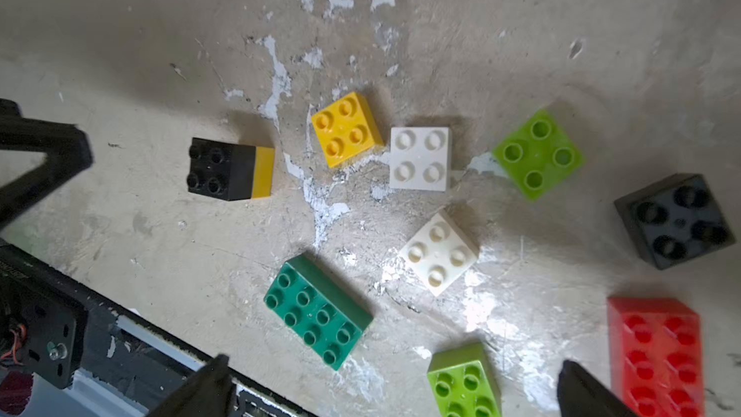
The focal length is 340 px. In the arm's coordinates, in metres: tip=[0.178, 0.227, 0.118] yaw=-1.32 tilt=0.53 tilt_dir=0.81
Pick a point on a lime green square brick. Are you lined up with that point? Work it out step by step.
Lime green square brick: pixel (538, 156)
Where the gripper would land: (440, 287)
Gap right in the image ≈ 0.047 m
Gap up in the image ≈ 0.064 m
Image right, in the arm's axes = (cos(yaw), sin(yaw)) = (cos(-1.32), sin(-1.32)) = (0.248, -0.969)
Image up, in the arm's axes = (-sin(yaw), cos(yaw)) = (0.969, 0.248)
Move = gap right × image right + gap up × image up = 0.047 × (0.248, -0.969) + 0.064 × (0.969, 0.248) = (0.074, -0.030) m
New position = tip + move = (0.178, 0.227) + (0.074, -0.030) = (0.252, 0.197) m
Length of the move = √(0.074² + (-0.030)²) = 0.080 m
Lined up (within 0.02 m)? 0.080 ≥ 0.02, so no
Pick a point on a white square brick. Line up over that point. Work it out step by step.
White square brick: pixel (418, 144)
Where the gripper would land: (440, 287)
Gap right in the image ≈ -0.013 m
Gap up in the image ≈ 0.071 m
Image right, in the arm's axes = (cos(yaw), sin(yaw)) = (cos(-1.32), sin(-1.32)) = (0.248, -0.969)
Image up, in the arm's axes = (-sin(yaw), cos(yaw)) = (0.969, 0.248)
Move = gap right × image right + gap up × image up = -0.013 × (0.248, -0.969) + 0.071 × (0.969, 0.248) = (0.066, 0.030) m
New position = tip + move = (0.178, 0.227) + (0.066, 0.030) = (0.244, 0.257) m
Length of the move = √(0.066² + 0.030²) = 0.072 m
Already lined up (within 0.02 m)? 0.072 ≥ 0.02, so no
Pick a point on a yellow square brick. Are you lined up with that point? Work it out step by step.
Yellow square brick: pixel (345, 127)
Where the gripper would land: (440, 287)
Gap right in the image ≈ -0.055 m
Gap up in the image ≈ 0.082 m
Image right, in the arm's axes = (cos(yaw), sin(yaw)) = (cos(-1.32), sin(-1.32)) = (0.248, -0.969)
Image up, in the arm's axes = (-sin(yaw), cos(yaw)) = (0.969, 0.248)
Move = gap right × image right + gap up × image up = -0.055 × (0.248, -0.969) + 0.082 × (0.969, 0.248) = (0.066, 0.074) m
New position = tip + move = (0.178, 0.227) + (0.066, 0.074) = (0.244, 0.301) m
Length of the move = √(0.066² + 0.074²) = 0.099 m
Lined up (within 0.02 m)? 0.099 ≥ 0.02, so no
